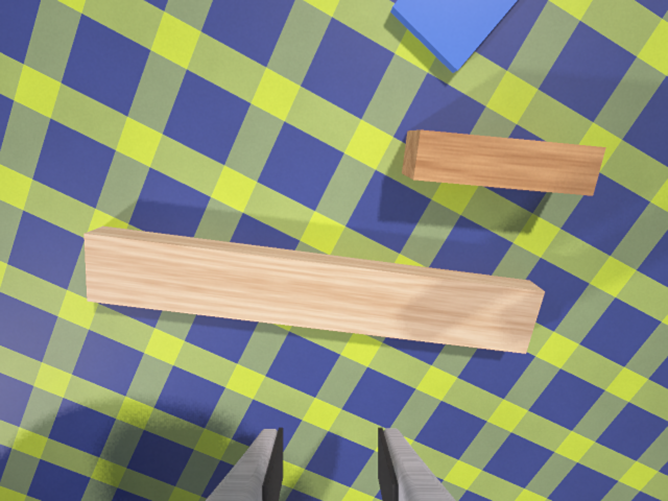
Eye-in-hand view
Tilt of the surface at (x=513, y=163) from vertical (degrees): 90 degrees
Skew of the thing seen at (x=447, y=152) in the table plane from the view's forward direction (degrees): 84 degrees
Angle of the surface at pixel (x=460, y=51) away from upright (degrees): 90 degrees
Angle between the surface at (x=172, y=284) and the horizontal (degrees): 0 degrees
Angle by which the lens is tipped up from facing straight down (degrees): 16 degrees
